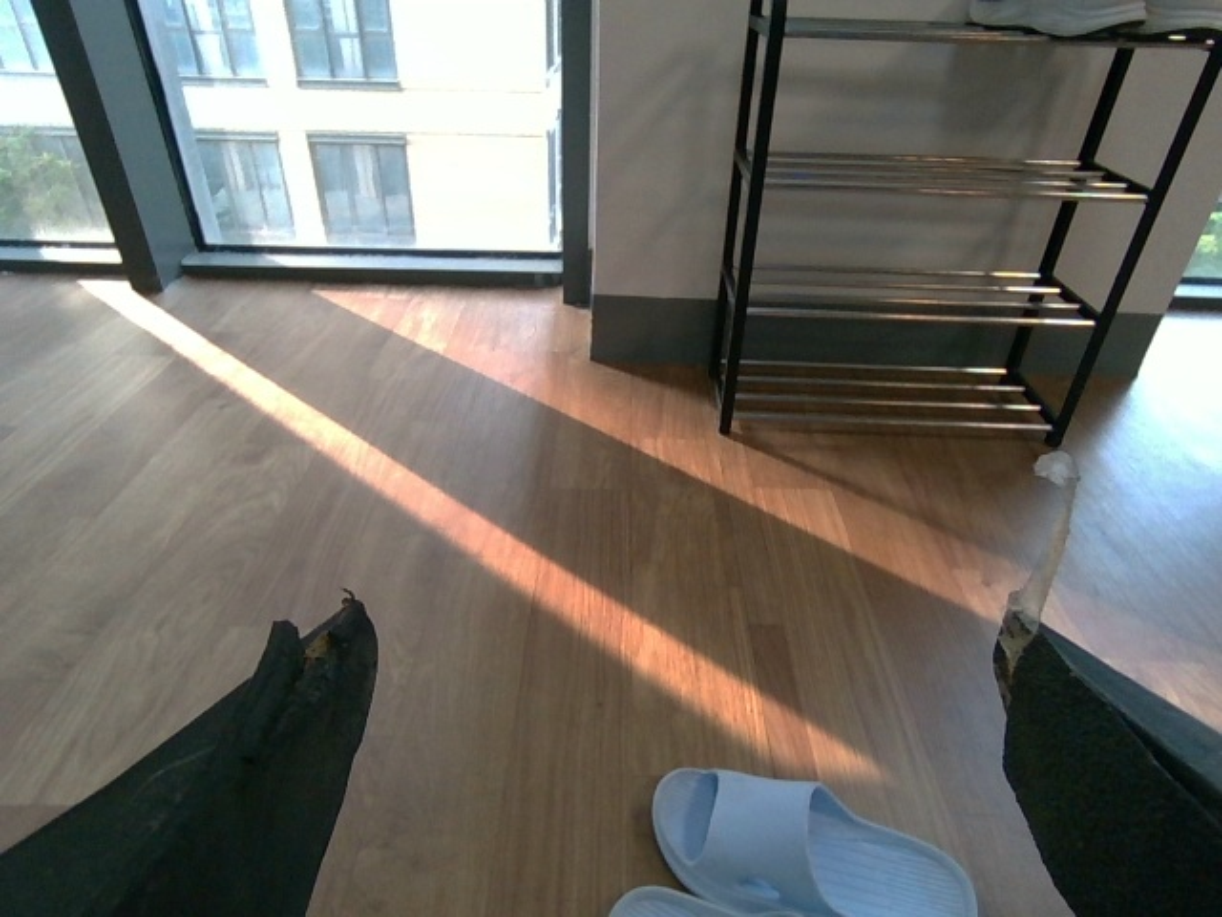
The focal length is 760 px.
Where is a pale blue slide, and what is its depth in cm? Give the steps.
Position in the image: (757, 845)
Edges: (657, 838), (943, 852)
Size in pixels = √((943 − 657)² + (852 − 838)²) = 286 px
True size ≈ 21.3 cm
Depth = focal length × true size ÷ size in pixels = 760 × 21.3 ÷ 286 = 56.6 cm
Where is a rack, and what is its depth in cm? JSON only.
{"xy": [1012, 304], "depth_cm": 117.3}
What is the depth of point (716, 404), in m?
1.17
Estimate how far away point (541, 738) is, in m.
0.67
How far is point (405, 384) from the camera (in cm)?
122.2
